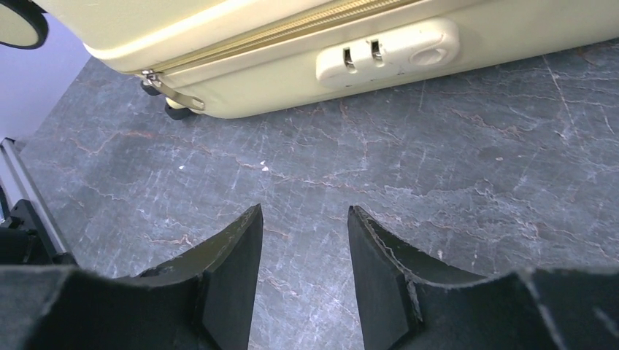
the spot at (152, 38) z distance from camera: 17.9 centimetres.
the spot at (351, 316) to the spot at (505, 172) straight line: 14.0 centimetres.
less depth (the spot at (148, 74) vs the spot at (448, 277)): The spot at (448, 277).
